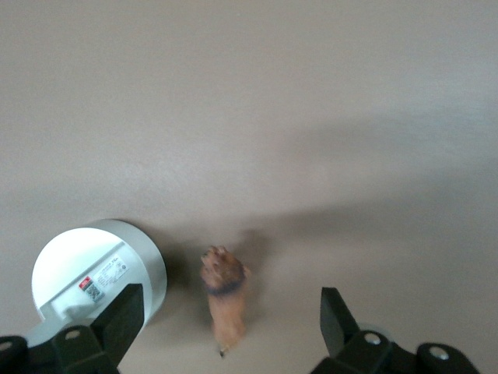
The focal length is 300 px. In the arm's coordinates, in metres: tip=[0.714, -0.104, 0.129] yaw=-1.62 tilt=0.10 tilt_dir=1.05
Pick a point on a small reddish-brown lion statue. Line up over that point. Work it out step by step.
Small reddish-brown lion statue: at (224, 301)
Where the gripper would land: (252, 248)
Offset right in the image ≈ -0.017 m
Offset up in the image ≈ -0.026 m
Image right, in the arm's axes = (cos(yaw), sin(yaw)) = (cos(-1.62), sin(-1.62)) = (-0.049, -0.999)
Image up, in the arm's axes = (-sin(yaw), cos(yaw)) = (0.999, -0.049)
Move = offset right * image right + offset up * image up = -0.017 * (-0.049, -0.999) + (-0.026) * (0.999, -0.049) = (-0.025, 0.018) m
New position = tip + move = (0.714, -0.104) + (-0.025, 0.018) = (0.689, -0.086) m
Length of the move = sqrt((-0.025)^2 + 0.018^2) = 0.031 m
Lined up before the move (within 0.02 m)? 0.031 >= 0.02, so no
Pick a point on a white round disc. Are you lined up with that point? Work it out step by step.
White round disc: at (102, 269)
Where the gripper would land: (252, 248)
Offset right in the image ≈ -0.133 m
Offset up in the image ≈ -0.012 m
Image right, in the arm's axes = (cos(yaw), sin(yaw)) = (cos(-1.62), sin(-1.62)) = (-0.049, -0.999)
Image up, in the arm's axes = (-sin(yaw), cos(yaw)) = (0.999, -0.049)
Move = offset right * image right + offset up * image up = -0.133 * (-0.049, -0.999) + (-0.012) * (0.999, -0.049) = (-0.005, 0.133) m
New position = tip + move = (0.714, -0.104) + (-0.005, 0.133) = (0.709, 0.029) m
Length of the move = sqrt((-0.005)^2 + 0.133^2) = 0.133 m
Lined up (within 0.02 m)? 0.133 >= 0.02, so no
